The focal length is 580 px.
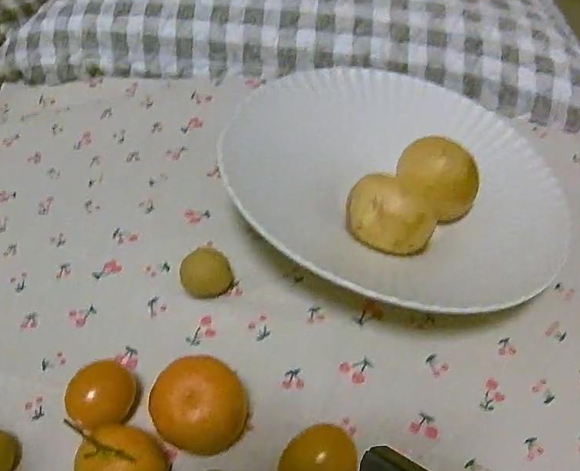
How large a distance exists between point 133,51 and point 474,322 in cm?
37.2

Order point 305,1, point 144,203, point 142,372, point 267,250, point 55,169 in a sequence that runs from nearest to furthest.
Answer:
point 142,372 < point 267,250 < point 144,203 < point 55,169 < point 305,1

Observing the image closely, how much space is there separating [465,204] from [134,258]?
0.200 metres

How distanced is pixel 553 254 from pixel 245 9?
1.067 ft

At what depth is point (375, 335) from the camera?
0.294m

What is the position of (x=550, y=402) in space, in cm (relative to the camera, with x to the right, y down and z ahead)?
(13.7, 7.8, 26.7)

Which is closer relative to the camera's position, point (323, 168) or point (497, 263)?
point (497, 263)

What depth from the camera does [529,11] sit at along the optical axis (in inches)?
18.91

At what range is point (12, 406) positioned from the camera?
26.2cm

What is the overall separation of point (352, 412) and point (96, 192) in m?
0.237

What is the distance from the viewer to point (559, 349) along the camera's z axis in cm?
29.0

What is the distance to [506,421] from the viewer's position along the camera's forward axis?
0.259m

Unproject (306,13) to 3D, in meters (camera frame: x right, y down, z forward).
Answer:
(0.021, -0.190, 0.473)

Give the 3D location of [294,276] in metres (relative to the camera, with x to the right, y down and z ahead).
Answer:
(0.002, 0.023, 0.325)

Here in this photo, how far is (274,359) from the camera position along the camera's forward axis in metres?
0.285

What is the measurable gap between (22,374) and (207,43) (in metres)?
0.326

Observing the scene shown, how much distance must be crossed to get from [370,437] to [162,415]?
0.096 metres

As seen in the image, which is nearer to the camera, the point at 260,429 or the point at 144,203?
the point at 260,429

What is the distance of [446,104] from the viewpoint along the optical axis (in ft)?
1.306

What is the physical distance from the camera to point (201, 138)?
43.4 centimetres

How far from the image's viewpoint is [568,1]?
1.827 metres

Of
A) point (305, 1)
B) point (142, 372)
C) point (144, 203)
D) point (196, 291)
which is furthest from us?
point (305, 1)
